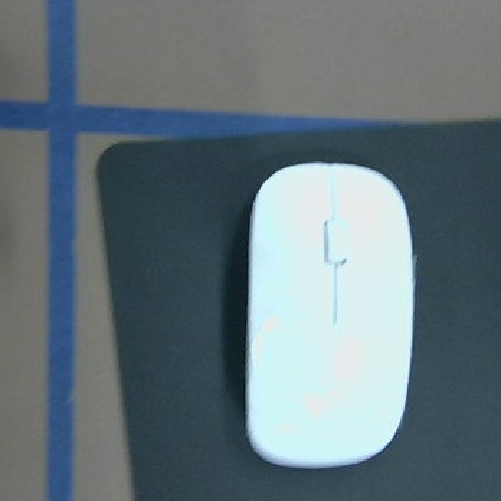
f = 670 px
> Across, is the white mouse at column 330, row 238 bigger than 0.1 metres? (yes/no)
no
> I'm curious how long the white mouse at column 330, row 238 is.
about 0.109 metres
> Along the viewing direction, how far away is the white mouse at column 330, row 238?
about 0.231 metres
